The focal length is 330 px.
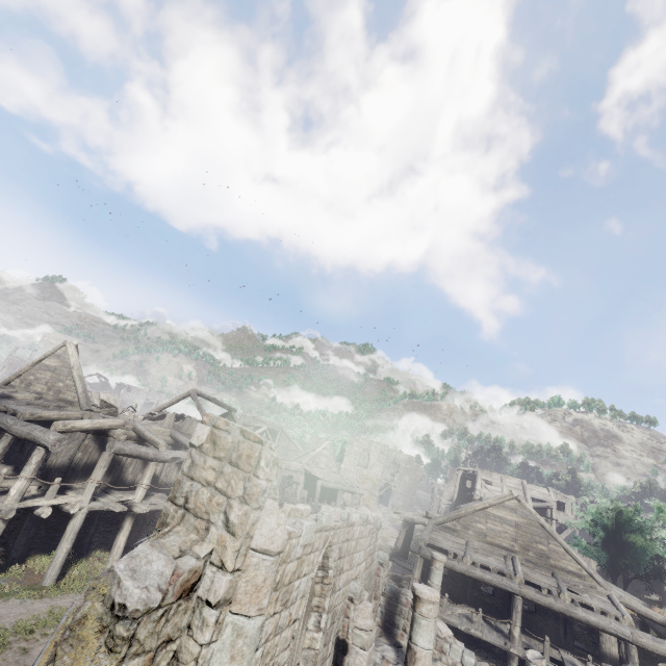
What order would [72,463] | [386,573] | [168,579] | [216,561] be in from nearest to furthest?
[168,579] < [216,561] < [72,463] < [386,573]

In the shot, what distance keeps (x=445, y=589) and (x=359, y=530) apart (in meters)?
11.4

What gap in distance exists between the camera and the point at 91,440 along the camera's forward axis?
49.0 feet

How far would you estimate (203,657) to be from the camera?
12.1 feet

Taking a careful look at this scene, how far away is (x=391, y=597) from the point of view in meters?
15.0

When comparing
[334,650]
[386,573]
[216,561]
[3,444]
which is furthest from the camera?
[386,573]

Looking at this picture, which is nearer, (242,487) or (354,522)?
(242,487)

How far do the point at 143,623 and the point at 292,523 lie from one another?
3829mm

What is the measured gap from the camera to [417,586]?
730 centimetres

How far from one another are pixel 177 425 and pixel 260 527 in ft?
62.5

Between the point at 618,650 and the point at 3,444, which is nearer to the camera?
the point at 3,444

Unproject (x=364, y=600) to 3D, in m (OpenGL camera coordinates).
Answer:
(1.07, -9.05, -11.25)

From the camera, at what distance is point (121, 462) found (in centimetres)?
1599

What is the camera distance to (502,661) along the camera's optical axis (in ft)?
50.2

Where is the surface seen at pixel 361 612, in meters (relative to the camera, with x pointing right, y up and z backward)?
(0.91, -8.92, -10.62)

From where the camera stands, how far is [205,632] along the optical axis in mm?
3727

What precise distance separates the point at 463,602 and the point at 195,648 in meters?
19.3

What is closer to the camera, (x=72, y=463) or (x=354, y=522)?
(x=354, y=522)

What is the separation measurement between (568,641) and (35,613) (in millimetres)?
21737

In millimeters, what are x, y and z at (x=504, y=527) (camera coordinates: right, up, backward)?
(9582, -10864, -18641)

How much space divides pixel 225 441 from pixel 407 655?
20.9ft

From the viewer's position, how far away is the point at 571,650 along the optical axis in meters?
15.6

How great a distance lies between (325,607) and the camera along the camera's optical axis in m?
8.52
